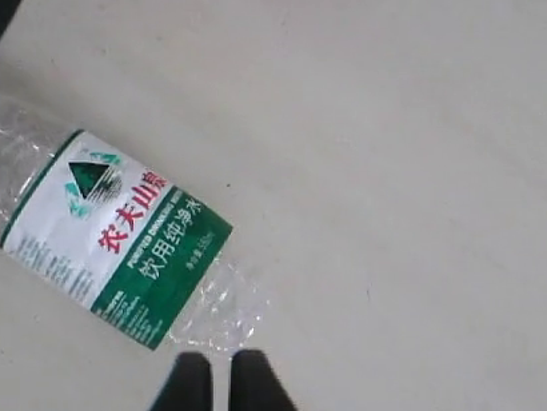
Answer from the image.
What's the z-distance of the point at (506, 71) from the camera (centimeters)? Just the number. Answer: 38.8
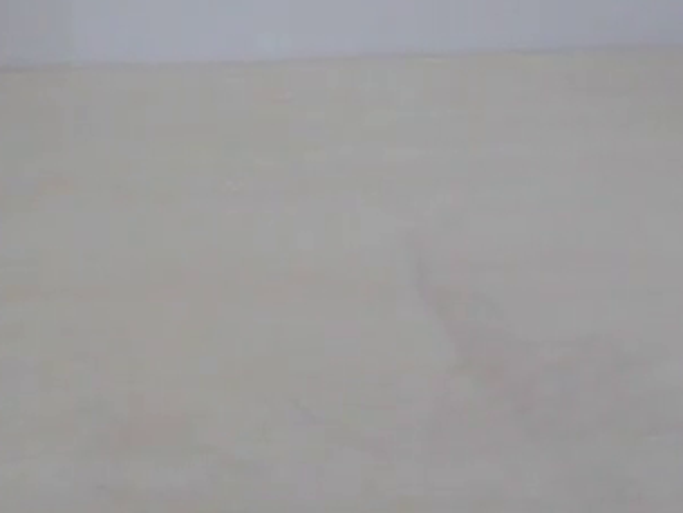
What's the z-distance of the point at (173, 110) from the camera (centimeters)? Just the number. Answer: 60.8
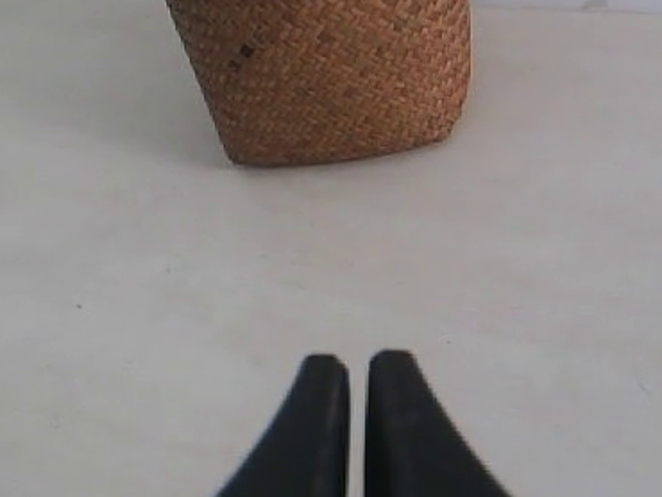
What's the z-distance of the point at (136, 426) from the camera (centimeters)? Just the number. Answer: 47.3
